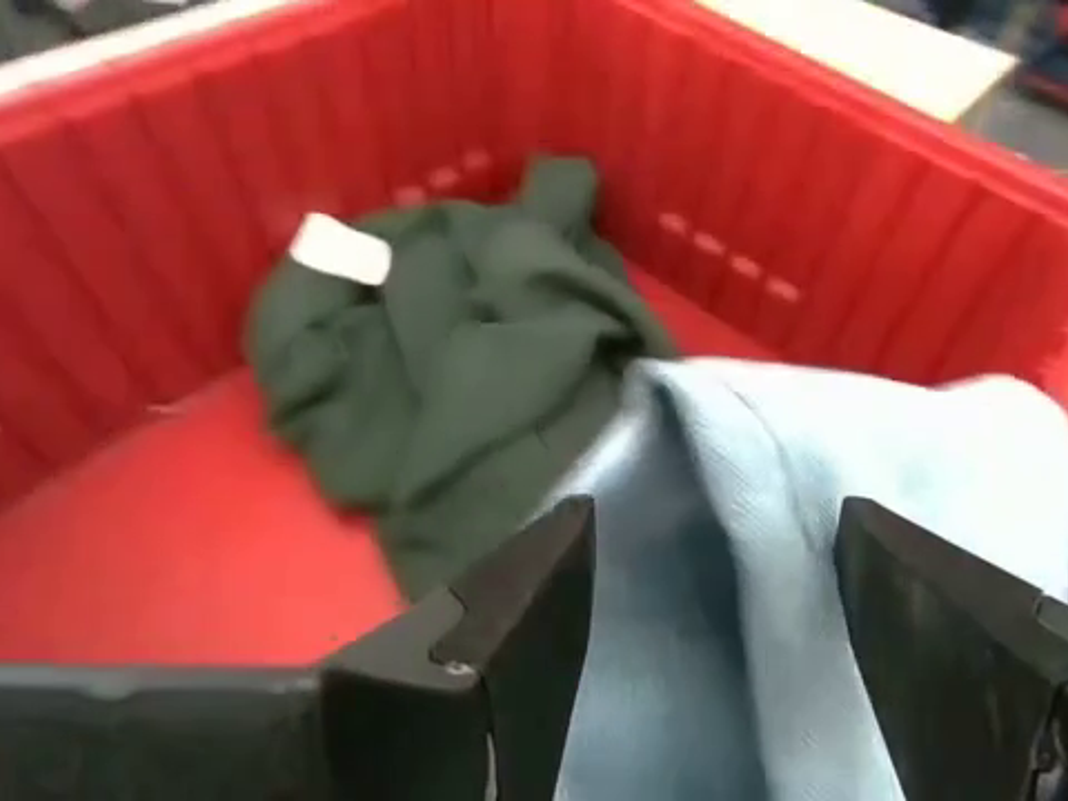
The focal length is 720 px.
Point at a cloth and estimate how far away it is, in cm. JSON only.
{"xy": [441, 377], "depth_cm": 38.4}
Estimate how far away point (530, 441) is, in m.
0.377
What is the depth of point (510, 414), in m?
0.378
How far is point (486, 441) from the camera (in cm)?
37.1
